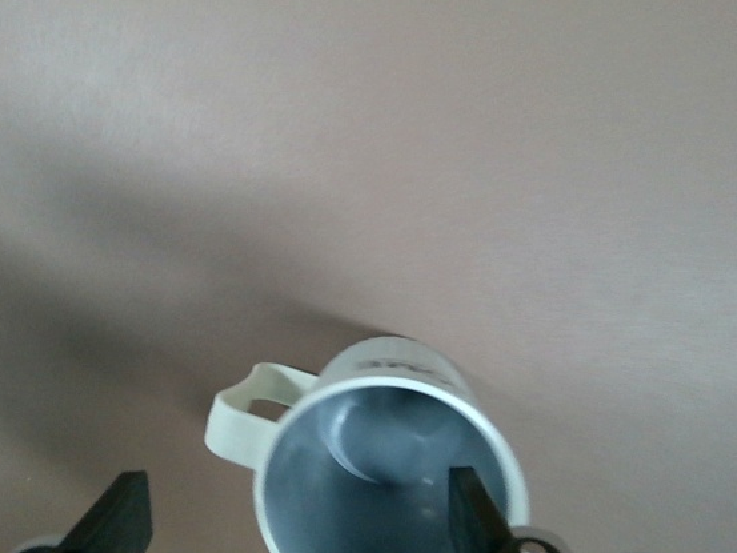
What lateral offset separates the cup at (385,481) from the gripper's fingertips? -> Right 3.5 cm
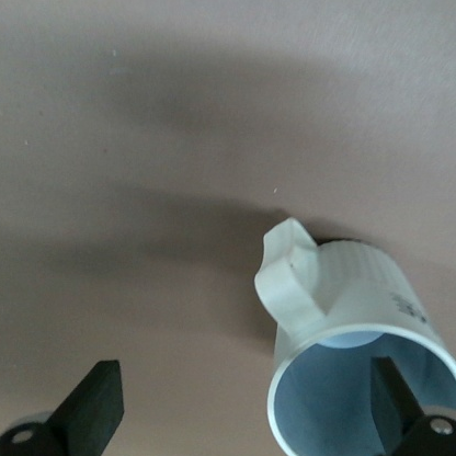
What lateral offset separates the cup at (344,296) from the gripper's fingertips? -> Right 4.1 cm
